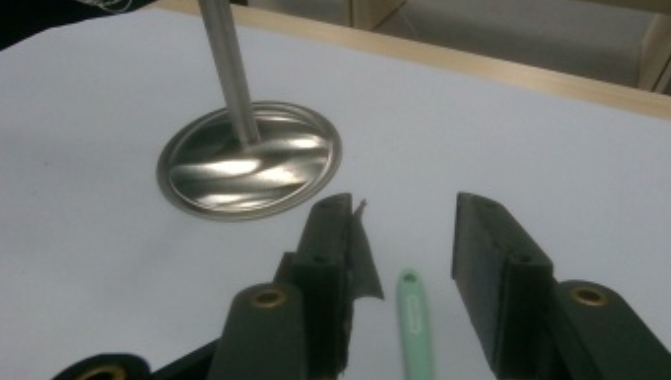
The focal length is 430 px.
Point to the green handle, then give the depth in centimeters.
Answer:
[416, 347], 22.7 centimeters

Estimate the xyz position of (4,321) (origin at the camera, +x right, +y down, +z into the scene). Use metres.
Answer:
(-0.195, 0.078, 0.264)

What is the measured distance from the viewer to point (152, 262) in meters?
0.288

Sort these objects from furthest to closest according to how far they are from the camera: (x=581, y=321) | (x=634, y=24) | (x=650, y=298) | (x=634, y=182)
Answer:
(x=634, y=24) → (x=634, y=182) → (x=650, y=298) → (x=581, y=321)

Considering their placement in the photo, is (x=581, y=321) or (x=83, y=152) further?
(x=83, y=152)

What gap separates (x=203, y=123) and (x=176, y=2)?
12.71 inches

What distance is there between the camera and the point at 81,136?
392 mm

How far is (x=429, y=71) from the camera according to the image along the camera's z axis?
0.440 m

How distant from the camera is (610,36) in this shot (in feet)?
6.301

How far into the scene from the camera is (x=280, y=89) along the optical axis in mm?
429

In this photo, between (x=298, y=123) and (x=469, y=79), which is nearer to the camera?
(x=298, y=123)

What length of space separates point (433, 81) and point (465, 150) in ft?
0.354

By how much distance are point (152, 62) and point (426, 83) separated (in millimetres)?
297

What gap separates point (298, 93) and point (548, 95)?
0.793 feet

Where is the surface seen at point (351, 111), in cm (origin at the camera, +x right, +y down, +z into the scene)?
(1.5, -7.3, 39.9)

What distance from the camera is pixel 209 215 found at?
315mm

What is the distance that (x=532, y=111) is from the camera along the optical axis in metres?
0.383

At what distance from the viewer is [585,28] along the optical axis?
1987 mm
